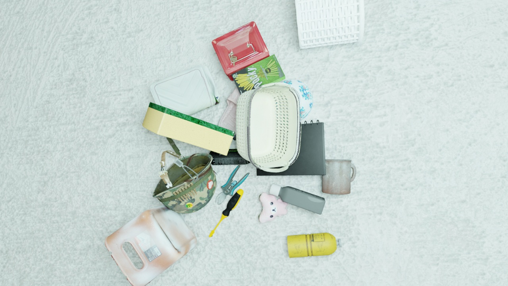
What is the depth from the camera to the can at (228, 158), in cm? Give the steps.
Opposite edges: (211, 162), (249, 162)
True span across the line of sight ~ 12.4 cm
Apparent span = 249 - 211 = 38 px
Focal length ~ 360 px
Distance = focal length * true span / apparent span = 360 * 12.4 / 38 = 117.5 cm
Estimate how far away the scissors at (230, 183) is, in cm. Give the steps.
Opposite edges: (239, 165), (217, 204)
True span across the line of sight ~ 14.9 cm
Apparent span = sqrt((239 - 217)**2 + (204 - 165)**2) = 45 px
Distance = focal length * true span / apparent span = 360 * 14.9 / 45 = 119.2 cm
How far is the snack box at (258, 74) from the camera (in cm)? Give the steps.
Opposite edges: (236, 87), (280, 66)
True span across the line of sight ~ 15.1 cm
Apparent span = sqrt((280 - 236)**2 + (87 - 66)**2) = 49 px
Distance = focal length * true span / apparent span = 360 * 15.1 / 49 = 110.9 cm
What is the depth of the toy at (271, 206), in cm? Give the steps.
Opposite edges: (265, 192), (265, 222)
True span across the line of sight ~ 9.7 cm
Apparent span = 222 - 192 = 30 px
Distance = focal length * true span / apparent span = 360 * 9.7 / 30 = 116.4 cm
